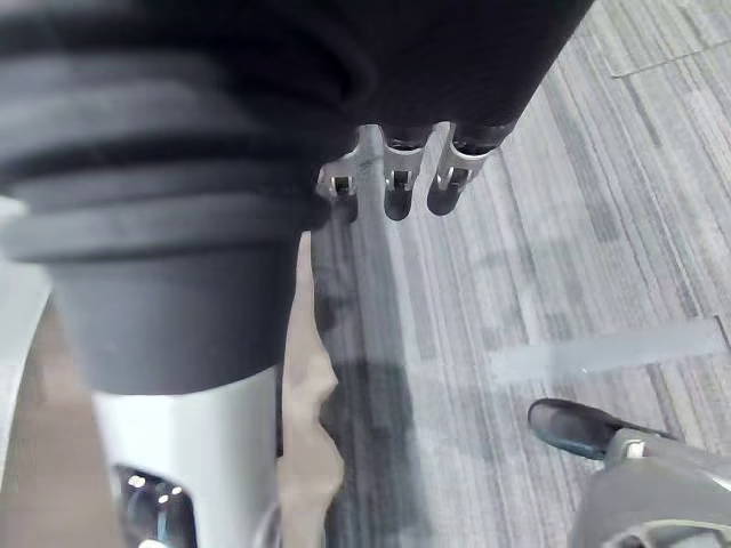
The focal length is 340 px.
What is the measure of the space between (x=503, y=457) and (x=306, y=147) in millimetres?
583

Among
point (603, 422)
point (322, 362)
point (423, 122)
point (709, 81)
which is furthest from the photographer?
point (709, 81)

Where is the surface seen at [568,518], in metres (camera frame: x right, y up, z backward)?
(0.286, -0.312, -0.465)

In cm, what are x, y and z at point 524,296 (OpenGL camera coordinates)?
(27.3, -1.3, -56.2)

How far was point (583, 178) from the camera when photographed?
0.577 metres

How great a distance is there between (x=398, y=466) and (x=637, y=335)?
16.05 inches

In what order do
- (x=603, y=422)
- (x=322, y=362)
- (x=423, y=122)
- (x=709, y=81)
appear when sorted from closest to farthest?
(x=423, y=122) < (x=322, y=362) < (x=603, y=422) < (x=709, y=81)

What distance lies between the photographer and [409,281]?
64.3 centimetres

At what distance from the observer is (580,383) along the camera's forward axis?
502 mm

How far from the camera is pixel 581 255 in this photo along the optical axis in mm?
546

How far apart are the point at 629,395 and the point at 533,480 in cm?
17.8

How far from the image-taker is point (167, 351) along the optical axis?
0.137 feet

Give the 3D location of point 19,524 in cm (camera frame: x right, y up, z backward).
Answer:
(-14.4, -10.1, -14.2)

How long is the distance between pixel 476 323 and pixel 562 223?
8.53 inches

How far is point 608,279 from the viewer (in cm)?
52.4

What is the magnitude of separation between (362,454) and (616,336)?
1.422ft

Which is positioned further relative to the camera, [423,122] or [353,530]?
[353,530]

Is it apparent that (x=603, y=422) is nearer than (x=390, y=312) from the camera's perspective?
Yes

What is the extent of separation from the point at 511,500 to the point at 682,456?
0.277 meters

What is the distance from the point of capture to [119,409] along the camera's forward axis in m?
0.043

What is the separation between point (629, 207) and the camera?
0.538 metres

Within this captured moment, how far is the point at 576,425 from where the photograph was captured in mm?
473

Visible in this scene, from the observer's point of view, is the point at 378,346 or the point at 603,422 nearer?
the point at 603,422
